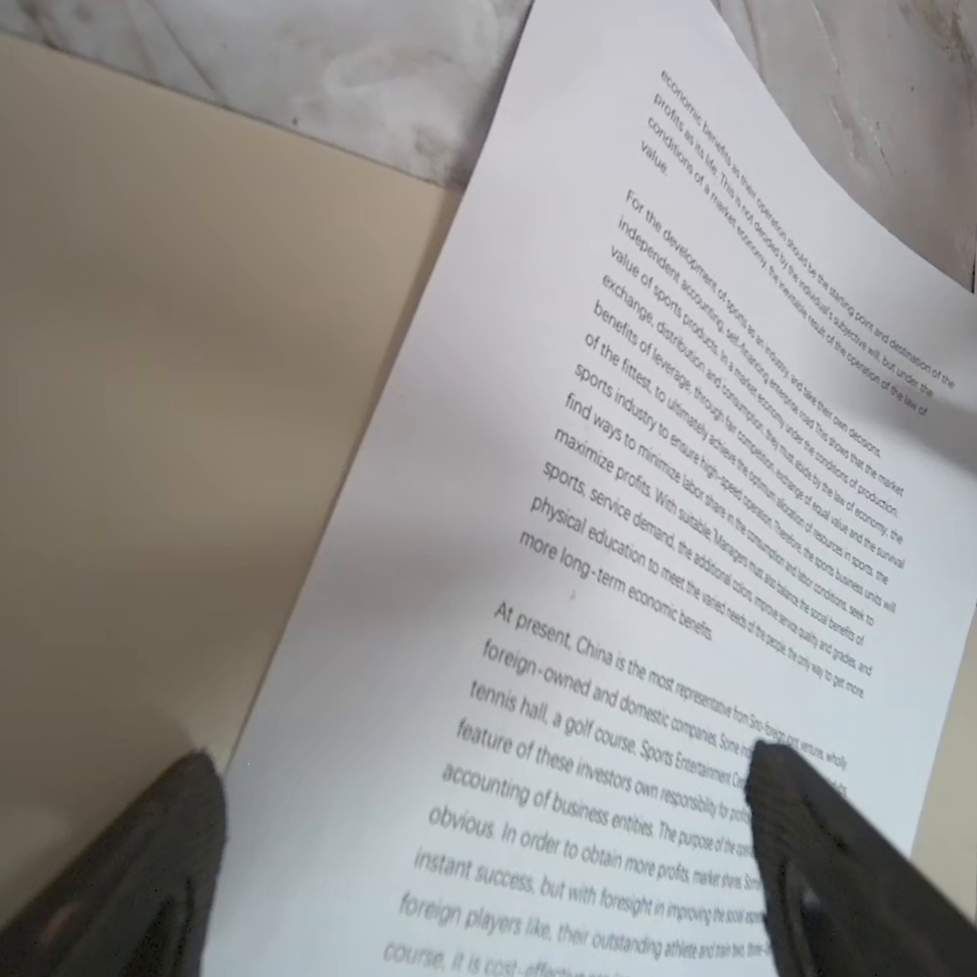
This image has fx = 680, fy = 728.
Would you say the paper located at (664, 524) is left or right of the gripper? Tell me briefly.
Looks like right.
Guess how far the paper located at (664, 524) is from the lens. Tell me briefly.
About 6.0in.
